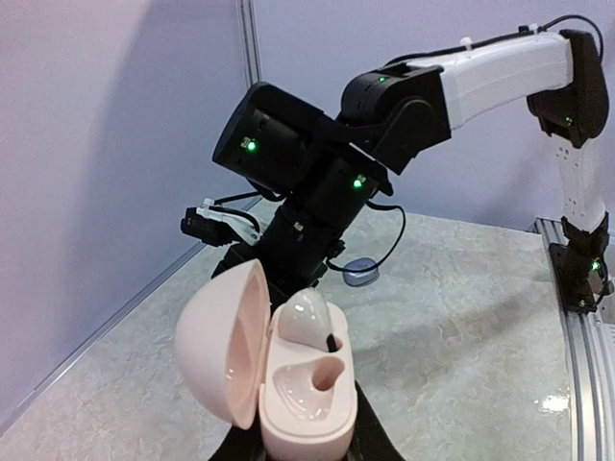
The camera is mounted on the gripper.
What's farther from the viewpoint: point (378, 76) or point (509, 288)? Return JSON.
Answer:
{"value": "point (509, 288)"}
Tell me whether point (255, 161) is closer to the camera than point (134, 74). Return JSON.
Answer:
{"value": true}
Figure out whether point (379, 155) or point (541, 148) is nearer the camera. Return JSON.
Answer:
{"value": "point (379, 155)"}
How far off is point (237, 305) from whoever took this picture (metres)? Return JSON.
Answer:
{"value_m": 0.067}
